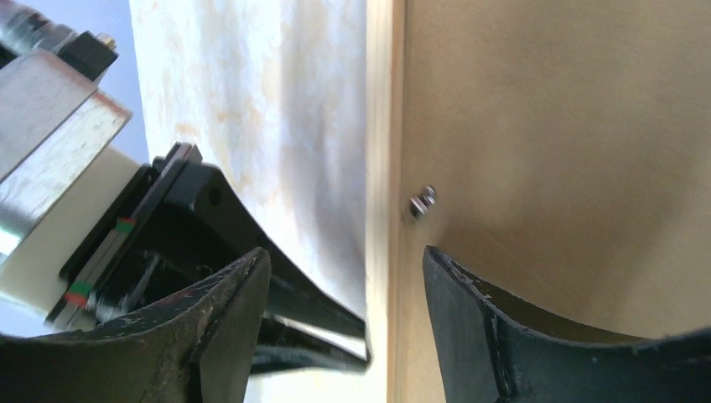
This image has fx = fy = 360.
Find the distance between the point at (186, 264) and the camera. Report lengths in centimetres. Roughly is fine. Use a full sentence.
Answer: The point at (186, 264) has a depth from the camera of 14 centimetres.
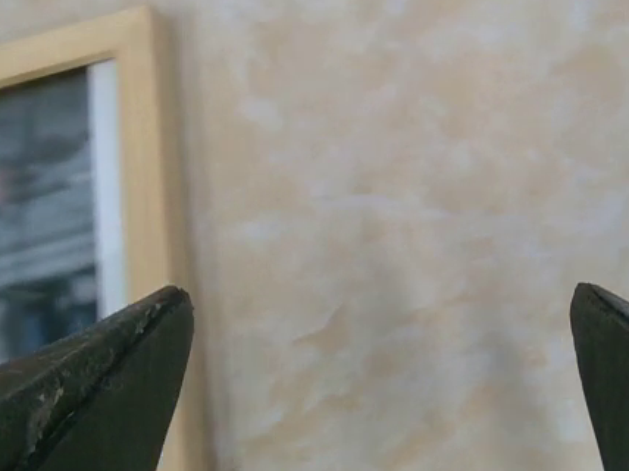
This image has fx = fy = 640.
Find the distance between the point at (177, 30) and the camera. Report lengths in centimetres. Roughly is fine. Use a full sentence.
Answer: The point at (177, 30) has a depth from the camera of 33 centimetres.
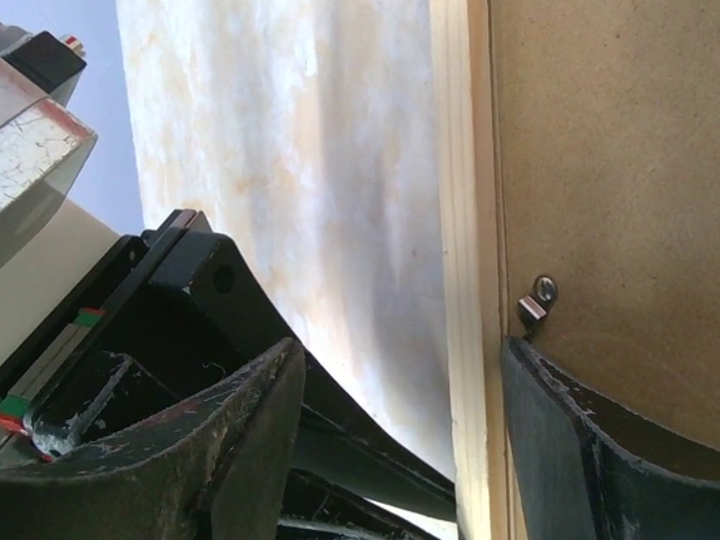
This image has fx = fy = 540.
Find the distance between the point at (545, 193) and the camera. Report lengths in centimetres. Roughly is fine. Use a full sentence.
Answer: The point at (545, 193) has a depth from the camera of 13 centimetres.
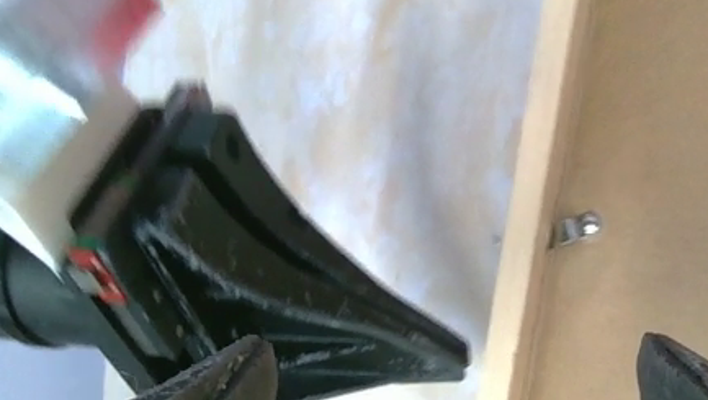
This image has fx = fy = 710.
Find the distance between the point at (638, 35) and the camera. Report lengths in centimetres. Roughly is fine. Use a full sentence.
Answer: The point at (638, 35) has a depth from the camera of 21 centimetres.
